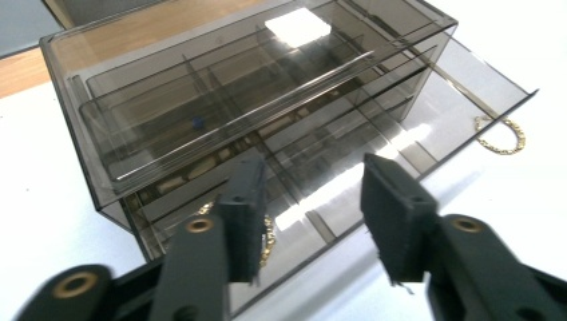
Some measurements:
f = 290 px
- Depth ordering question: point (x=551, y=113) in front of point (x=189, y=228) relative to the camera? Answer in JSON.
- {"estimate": false}
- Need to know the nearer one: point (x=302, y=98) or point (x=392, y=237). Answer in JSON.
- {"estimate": "point (x=392, y=237)"}
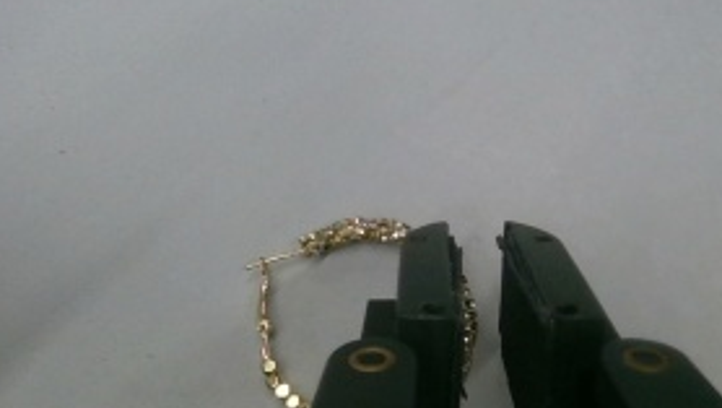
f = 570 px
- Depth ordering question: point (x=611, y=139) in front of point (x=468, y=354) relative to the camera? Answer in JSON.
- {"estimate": false}
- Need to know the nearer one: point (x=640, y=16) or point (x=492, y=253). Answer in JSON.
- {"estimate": "point (x=492, y=253)"}
